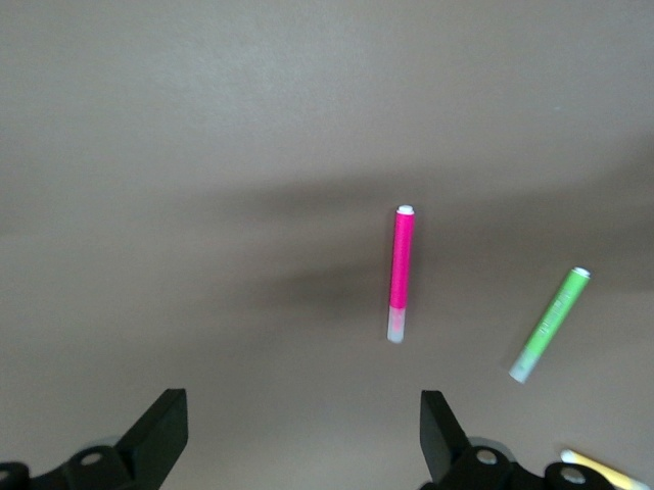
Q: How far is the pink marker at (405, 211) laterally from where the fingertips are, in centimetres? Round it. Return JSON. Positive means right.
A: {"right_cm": 8}
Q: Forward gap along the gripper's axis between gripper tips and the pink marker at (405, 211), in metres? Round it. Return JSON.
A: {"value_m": 0.19}
